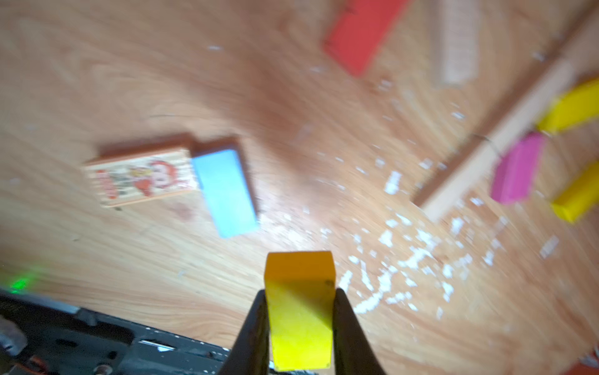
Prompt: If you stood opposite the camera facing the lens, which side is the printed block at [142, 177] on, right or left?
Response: right

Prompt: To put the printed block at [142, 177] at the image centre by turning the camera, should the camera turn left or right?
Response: left

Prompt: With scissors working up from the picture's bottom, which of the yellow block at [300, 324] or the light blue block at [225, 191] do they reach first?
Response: the yellow block

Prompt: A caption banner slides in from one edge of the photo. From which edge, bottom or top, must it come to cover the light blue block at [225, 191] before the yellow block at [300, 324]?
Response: top

